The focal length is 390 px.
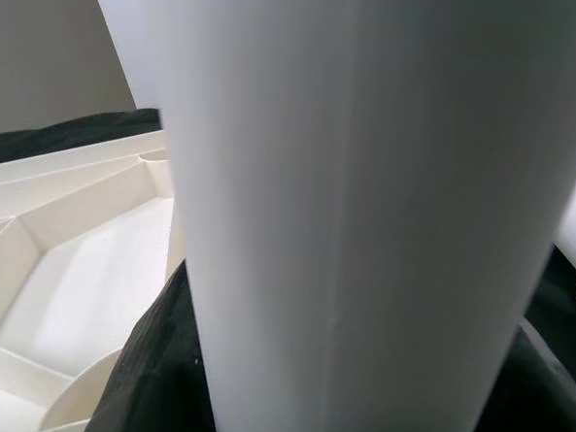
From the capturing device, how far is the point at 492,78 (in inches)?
1.71

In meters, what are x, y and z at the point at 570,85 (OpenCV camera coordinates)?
(0.033, -0.015, 0.045)

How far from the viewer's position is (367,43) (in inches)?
1.66

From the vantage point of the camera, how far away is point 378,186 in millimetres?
48

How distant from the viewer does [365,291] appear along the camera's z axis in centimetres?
5.5

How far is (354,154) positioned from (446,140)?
0.035ft

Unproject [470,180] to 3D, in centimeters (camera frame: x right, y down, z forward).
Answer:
(2.2, -0.4, 4.8)

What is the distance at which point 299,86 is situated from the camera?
4.5 centimetres

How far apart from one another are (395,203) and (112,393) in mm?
49

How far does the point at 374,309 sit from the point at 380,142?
0.080ft

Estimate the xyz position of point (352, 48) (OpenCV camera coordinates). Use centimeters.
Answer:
(0.7, -1.8, 4.3)

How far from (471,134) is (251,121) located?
2.6 centimetres

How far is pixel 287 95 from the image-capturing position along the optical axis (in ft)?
0.150

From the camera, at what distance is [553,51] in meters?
0.044

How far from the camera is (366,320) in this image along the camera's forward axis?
57 mm

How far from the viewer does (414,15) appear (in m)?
0.041
